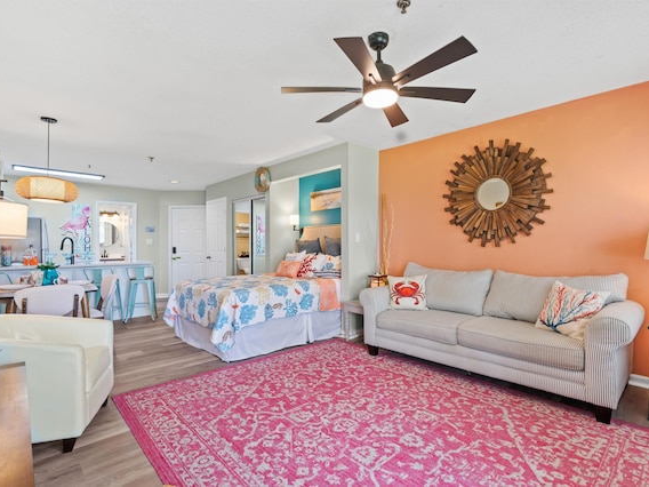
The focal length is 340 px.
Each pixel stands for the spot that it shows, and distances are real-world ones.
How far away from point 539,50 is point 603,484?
2.60m

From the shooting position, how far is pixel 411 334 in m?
3.30

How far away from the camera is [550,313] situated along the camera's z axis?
2.72m

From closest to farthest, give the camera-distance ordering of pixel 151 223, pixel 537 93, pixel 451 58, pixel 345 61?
pixel 451 58, pixel 345 61, pixel 537 93, pixel 151 223

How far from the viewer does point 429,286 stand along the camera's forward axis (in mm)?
3749

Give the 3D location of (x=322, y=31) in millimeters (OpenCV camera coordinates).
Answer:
(-7, -1314, 2133)

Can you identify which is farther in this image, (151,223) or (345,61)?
(151,223)

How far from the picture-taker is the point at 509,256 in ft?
11.7

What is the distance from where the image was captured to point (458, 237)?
395 centimetres

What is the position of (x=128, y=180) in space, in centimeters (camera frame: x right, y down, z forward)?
(-395, -128, 710)

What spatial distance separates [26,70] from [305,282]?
309cm

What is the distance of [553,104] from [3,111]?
17.4 ft

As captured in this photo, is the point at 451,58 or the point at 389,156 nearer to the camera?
the point at 451,58

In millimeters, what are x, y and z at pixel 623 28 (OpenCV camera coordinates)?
(1830, -1318, 2041)

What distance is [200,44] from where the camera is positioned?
229 centimetres

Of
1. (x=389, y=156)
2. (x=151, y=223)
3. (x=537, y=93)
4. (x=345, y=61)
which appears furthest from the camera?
(x=151, y=223)

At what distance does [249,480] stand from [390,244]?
3.41 m

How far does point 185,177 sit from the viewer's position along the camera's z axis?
686 centimetres

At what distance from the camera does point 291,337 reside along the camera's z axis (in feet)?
13.3

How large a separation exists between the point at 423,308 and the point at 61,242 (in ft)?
23.9

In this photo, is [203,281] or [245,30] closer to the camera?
[245,30]

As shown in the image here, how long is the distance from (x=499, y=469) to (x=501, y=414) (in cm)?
65

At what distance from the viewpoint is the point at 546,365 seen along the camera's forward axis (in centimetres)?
245
